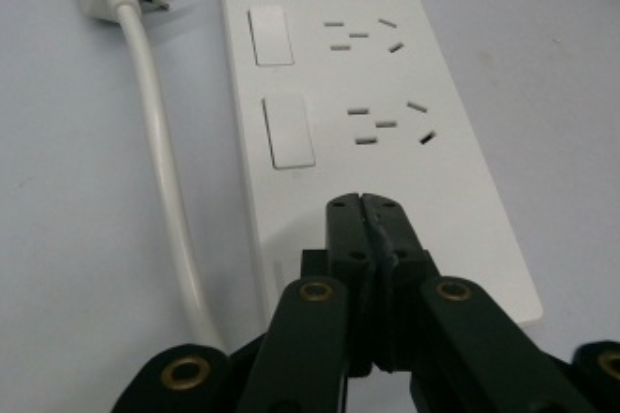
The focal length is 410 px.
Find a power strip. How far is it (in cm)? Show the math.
Position in the image: (356, 126)
Edges: (247, 177), (478, 148)
Span in the image = √((478 - 247)² + (177 - 148)²) = 233 px
True span ≈ 8.1 cm
Depth = focal length × true span / span in the image = 410 × 8.1 / 233 = 14.3 cm
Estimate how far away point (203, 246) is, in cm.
14.3
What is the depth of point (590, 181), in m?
0.185
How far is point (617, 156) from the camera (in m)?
0.194
